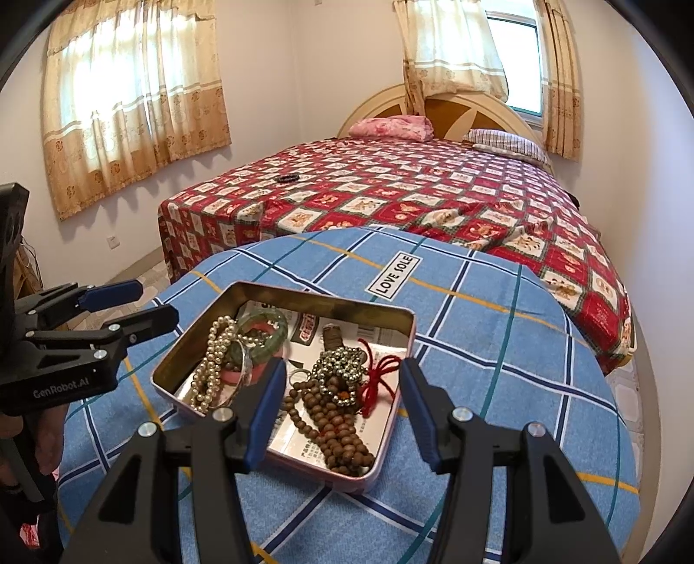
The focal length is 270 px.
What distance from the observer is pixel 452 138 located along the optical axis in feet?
5.701

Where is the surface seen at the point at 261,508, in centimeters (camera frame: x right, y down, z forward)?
(-5.5, 15.2, 13.9)

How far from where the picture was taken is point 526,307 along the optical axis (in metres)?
0.252

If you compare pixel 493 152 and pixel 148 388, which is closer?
pixel 148 388

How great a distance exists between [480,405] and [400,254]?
0.238 metres

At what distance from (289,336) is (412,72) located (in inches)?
91.56

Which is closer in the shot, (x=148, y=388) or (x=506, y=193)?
(x=148, y=388)

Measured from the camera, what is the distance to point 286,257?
1.255 feet

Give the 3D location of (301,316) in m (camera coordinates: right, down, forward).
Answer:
(-0.040, 0.021, 0.281)

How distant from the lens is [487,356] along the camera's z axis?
0.724 feet

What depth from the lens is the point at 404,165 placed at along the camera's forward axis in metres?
0.894

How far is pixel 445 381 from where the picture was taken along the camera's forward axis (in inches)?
8.33

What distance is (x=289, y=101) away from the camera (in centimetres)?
213.6

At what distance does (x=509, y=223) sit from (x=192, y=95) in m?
2.157

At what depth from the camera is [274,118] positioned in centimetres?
210.3

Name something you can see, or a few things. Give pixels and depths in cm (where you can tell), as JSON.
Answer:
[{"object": "pearl necklace", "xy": [213, 347]}, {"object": "dark bracelet", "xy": [287, 179]}, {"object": "open metal tin", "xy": [304, 300], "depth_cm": 26.6}, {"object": "red cord", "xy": [381, 373]}, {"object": "blue checked tablecloth", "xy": [499, 347], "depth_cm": 22.4}, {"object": "red patterned cover", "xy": [433, 195], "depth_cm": 57.8}]

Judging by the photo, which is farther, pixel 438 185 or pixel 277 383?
pixel 438 185

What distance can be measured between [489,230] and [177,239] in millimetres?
1151
